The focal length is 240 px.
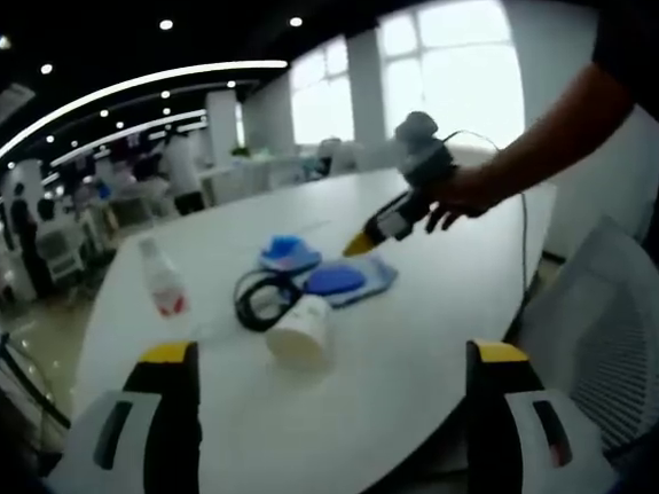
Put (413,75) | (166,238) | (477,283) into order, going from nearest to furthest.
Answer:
(477,283) < (166,238) < (413,75)

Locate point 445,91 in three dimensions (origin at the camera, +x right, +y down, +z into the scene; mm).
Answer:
(1249, -1667, 2004)

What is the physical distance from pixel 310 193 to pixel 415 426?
1.05m

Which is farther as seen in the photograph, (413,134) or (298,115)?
(298,115)

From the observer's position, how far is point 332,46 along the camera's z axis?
2899mm

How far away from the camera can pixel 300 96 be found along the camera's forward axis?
13.079 feet

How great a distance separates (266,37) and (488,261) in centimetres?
467.3

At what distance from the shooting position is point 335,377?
10.39 inches

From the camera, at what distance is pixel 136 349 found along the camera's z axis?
0.29 metres

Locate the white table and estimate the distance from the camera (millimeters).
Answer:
[434,352], 278 millimeters

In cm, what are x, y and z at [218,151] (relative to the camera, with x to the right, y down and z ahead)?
(-260.3, -221.6, 496.5)

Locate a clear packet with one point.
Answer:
(342, 280)

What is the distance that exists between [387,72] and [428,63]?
1.981 feet

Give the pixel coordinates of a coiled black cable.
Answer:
[263, 298]

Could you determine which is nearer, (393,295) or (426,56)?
(393,295)

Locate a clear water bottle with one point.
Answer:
[162,277]

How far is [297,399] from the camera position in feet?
0.78

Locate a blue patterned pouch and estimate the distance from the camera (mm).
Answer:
[289, 251], 511 mm

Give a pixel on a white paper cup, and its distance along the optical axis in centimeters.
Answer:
(300,329), 26.0 centimeters

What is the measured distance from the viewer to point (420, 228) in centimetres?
64.4

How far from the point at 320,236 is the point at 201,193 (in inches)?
97.15

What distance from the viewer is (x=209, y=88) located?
14.122 ft

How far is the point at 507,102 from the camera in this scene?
5.002ft
